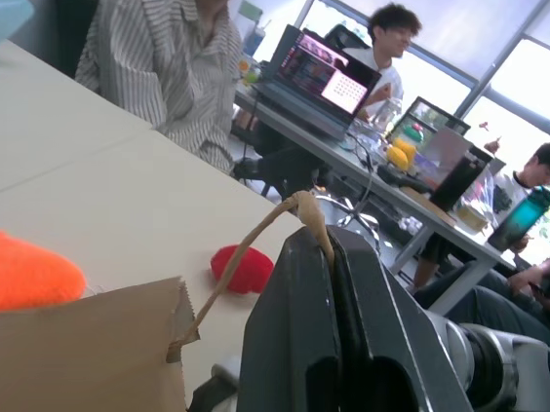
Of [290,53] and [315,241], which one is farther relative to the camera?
[290,53]

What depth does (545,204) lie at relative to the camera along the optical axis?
112.9cm

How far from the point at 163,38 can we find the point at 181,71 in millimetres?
85

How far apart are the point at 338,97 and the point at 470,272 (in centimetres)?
74.6

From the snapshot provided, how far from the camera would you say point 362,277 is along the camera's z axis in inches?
2.72

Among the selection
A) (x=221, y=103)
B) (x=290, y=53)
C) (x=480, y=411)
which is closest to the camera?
(x=480, y=411)

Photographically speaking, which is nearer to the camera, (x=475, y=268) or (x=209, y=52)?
(x=209, y=52)

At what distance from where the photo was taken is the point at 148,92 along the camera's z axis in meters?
0.824

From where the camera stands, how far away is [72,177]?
45.3 cm

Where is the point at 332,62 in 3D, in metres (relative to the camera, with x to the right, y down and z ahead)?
(0.201, -0.509, 1.365)

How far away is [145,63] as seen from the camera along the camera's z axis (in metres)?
0.818

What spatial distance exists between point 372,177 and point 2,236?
1041 mm

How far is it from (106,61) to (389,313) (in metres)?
0.862

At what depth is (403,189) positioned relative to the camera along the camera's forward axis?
1.221 m

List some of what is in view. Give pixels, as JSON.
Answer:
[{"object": "cord handle", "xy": [243, 245]}]

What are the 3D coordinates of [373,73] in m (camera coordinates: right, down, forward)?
(0.342, -0.464, 1.345)

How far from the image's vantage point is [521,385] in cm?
28.5

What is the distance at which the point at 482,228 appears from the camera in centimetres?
127.9
